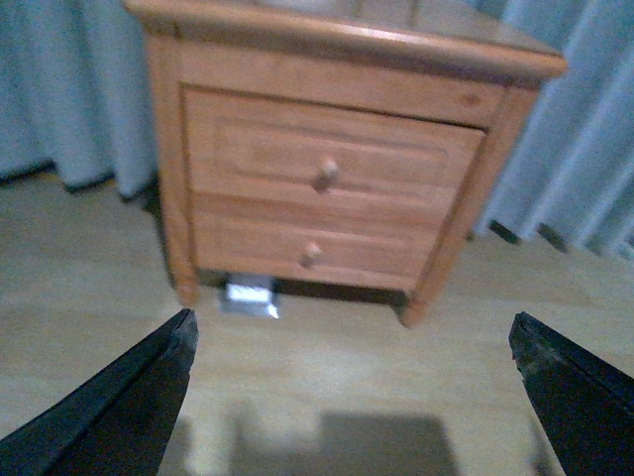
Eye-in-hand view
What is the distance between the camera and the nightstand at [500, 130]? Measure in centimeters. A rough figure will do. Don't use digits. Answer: Forty-eight centimetres
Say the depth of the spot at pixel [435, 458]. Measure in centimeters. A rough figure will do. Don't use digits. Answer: Fifty-seven centimetres
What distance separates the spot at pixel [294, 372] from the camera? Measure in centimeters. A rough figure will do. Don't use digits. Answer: Sixty-four centimetres
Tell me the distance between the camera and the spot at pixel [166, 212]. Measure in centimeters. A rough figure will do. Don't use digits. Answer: Fifty-six centimetres
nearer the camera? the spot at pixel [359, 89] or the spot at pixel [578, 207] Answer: The spot at pixel [359, 89]
